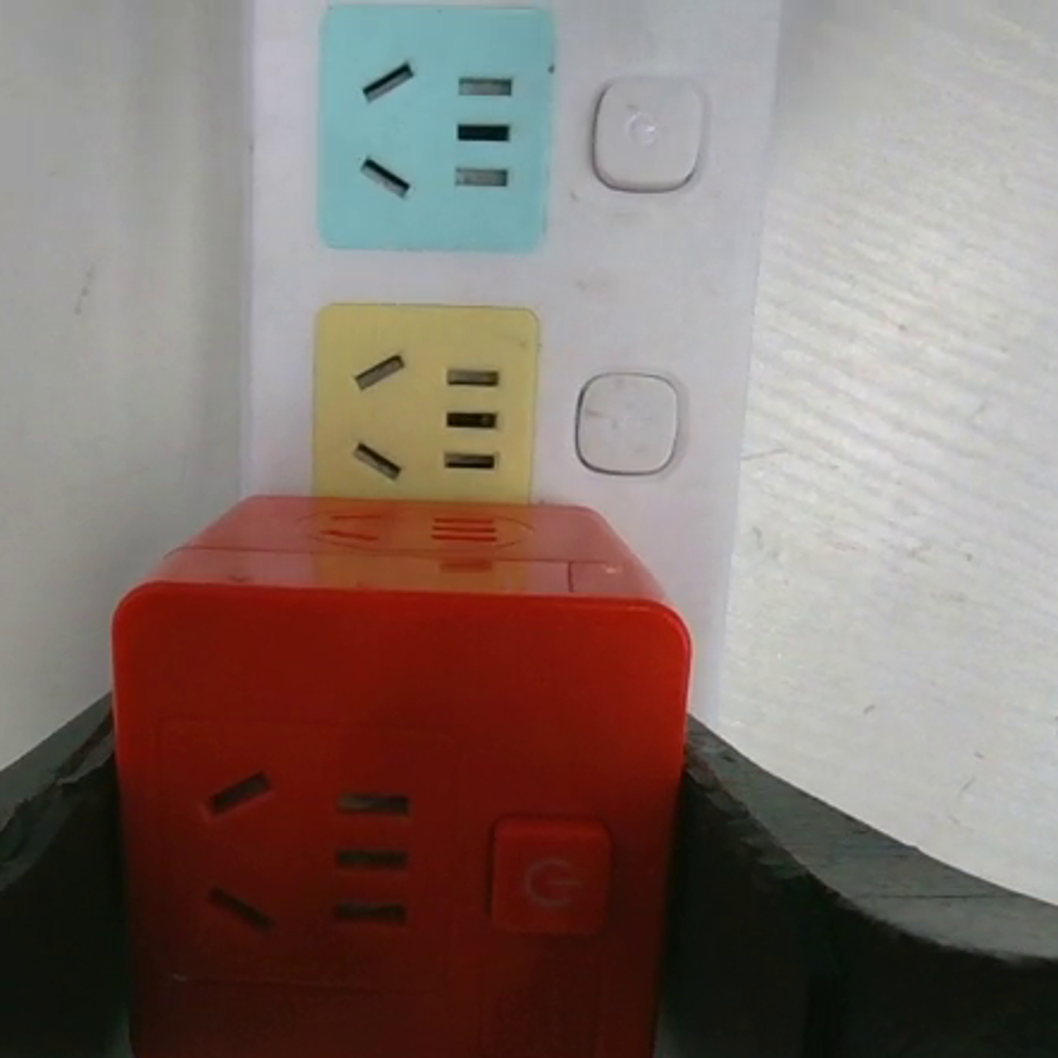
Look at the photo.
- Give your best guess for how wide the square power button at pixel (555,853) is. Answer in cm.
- It's about 1.2cm across.
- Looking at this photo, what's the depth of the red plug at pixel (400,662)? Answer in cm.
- It's roughly 10.2cm from the lens.
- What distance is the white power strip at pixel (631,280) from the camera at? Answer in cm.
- Roughly 15.0cm from the viewpoint.
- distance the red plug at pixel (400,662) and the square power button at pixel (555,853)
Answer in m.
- Approximately 0.025m.
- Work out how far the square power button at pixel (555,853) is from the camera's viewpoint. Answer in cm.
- I'd say 10.3cm.
